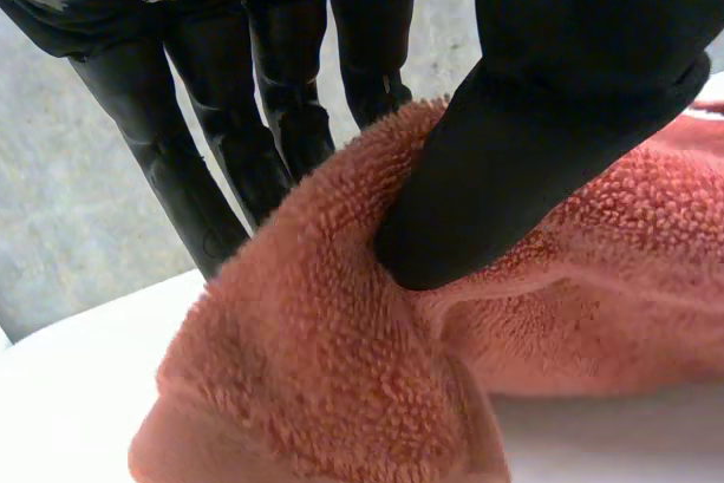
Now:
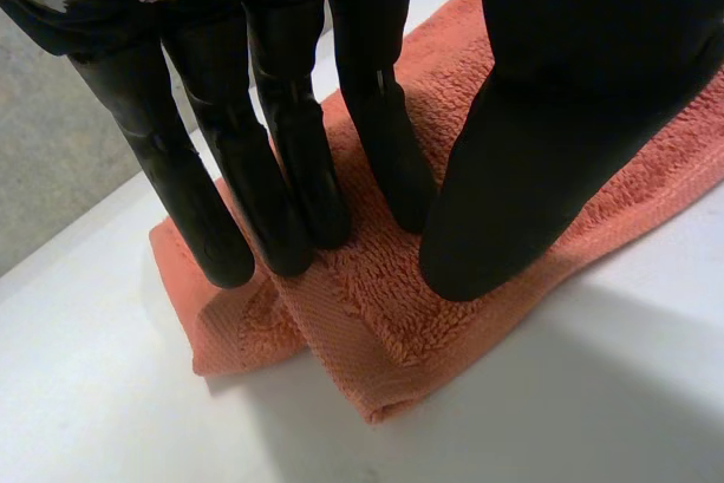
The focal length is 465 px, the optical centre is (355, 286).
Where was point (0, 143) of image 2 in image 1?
[138, 204]
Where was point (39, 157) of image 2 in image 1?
[162, 222]
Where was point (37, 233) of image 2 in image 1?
[135, 280]
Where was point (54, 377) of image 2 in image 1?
[112, 444]
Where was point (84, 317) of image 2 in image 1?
[151, 393]
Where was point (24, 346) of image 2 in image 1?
[95, 397]
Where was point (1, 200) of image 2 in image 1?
[120, 247]
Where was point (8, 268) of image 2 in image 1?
[102, 302]
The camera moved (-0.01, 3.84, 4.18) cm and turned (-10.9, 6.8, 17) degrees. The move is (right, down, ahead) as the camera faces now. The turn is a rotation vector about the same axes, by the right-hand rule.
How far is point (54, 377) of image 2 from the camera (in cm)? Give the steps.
In image 1: (112, 444)
Lens distortion: small
With the camera's turn undone = (112, 444) rotated by (10.9, -6.8, -17) degrees = (101, 429)
Shift in y = 429 - 377 = 52 px
Pixels from centre = 429 - 286 = 143 px
Depth = (focal length * move down - pixels from centre * move ahead) / shift = (465 * 3.84 - 143 * 4.18) / 52 = (1785.6 - 597.74) / 52 = 1187.86 / 52 = 22.8 cm
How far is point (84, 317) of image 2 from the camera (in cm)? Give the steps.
In image 1: (151, 393)
Lens distortion: small
With the camera's turn undone = (151, 393) rotated by (10.9, -6.8, -17) degrees = (120, 371)
Shift in y = 371 - 317 = 54 px
Pixels from centre = 371 - 286 = 85 px
Depth = (focal length * move down - pixels from centre * move ahead) / shift = (465 * 3.84 - 85 * 4.18) / 54 = (1785.6 - 355.3) / 54 = 1430.3 / 54 = 26.5 cm
